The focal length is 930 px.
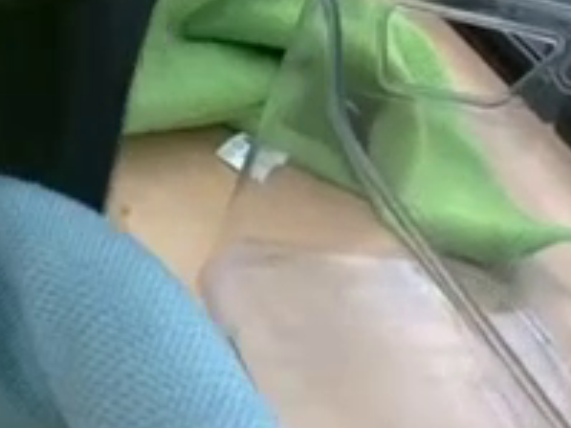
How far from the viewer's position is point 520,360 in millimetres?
365

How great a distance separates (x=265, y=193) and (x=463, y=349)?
0.094m

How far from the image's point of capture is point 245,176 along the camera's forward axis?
379 millimetres

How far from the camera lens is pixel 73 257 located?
0.283 feet

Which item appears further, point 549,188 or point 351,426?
point 549,188

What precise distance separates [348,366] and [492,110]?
0.281 m

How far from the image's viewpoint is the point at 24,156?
0.131 meters

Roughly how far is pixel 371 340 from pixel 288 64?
0.130m

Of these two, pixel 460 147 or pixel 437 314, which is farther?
pixel 460 147

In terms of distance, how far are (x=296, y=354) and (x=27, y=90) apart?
19.2cm

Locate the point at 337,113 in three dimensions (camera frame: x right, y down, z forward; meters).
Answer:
(0.019, -0.042, 0.408)

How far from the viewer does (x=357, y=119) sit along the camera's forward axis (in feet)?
1.339

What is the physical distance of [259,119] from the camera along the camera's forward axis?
1.308 feet

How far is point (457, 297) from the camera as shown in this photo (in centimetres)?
38.0

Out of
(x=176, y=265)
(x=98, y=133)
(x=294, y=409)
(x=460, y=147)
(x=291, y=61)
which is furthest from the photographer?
(x=460, y=147)

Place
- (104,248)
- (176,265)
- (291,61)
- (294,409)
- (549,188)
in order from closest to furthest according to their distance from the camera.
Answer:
(104,248)
(294,409)
(176,265)
(291,61)
(549,188)

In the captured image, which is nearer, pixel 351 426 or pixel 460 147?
pixel 351 426

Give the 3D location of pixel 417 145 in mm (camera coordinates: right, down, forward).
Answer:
(52, -28, 407)

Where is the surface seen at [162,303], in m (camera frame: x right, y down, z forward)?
(-0.011, 0.008, 0.082)

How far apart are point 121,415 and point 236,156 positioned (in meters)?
0.317

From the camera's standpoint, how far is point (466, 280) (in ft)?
1.290

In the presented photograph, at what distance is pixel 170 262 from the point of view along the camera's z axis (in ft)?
1.026

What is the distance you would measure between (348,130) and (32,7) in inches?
11.37
